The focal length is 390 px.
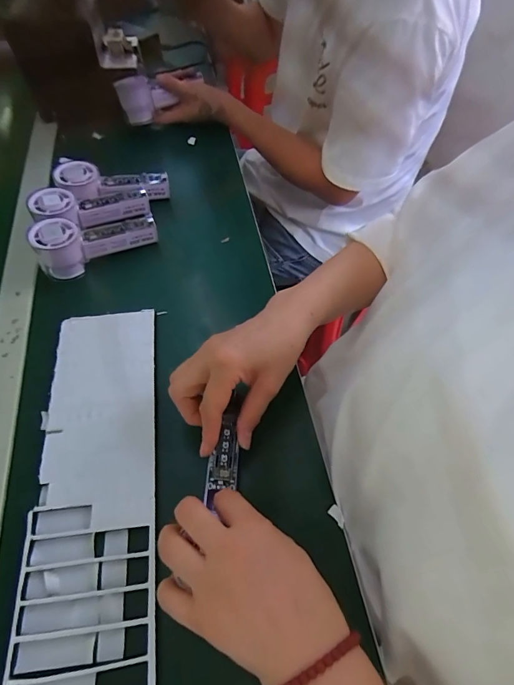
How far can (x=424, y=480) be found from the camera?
0.248 meters

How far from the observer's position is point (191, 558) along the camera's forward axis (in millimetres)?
265

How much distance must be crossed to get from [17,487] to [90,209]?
0.354 meters

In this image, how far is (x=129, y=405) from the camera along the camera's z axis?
404 mm

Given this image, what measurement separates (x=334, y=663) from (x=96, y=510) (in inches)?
9.02

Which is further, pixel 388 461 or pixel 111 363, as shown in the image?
pixel 111 363

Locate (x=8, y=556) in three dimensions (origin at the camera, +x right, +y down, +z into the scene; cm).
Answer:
(-22.4, 19.3, 35.2)

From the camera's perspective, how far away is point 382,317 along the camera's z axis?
1.160 feet

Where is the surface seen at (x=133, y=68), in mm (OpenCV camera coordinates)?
(-213, -471, 672)

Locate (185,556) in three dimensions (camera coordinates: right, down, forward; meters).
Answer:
(-0.049, 0.146, 0.266)

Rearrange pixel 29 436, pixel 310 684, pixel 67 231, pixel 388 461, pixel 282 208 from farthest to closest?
pixel 282 208 → pixel 67 231 → pixel 29 436 → pixel 388 461 → pixel 310 684

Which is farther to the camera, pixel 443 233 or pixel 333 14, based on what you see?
pixel 333 14

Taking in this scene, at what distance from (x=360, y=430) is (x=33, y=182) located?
0.851 metres

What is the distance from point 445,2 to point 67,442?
616mm

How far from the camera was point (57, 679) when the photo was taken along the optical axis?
0.947 feet

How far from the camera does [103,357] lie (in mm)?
434

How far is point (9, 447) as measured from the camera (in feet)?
1.287

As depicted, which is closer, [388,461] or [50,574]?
[388,461]

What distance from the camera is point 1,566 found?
349 mm

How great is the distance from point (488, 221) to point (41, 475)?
424 mm

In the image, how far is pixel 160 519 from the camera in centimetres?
34.9

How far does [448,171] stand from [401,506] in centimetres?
27.0

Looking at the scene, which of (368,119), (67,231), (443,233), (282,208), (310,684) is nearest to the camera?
(310,684)
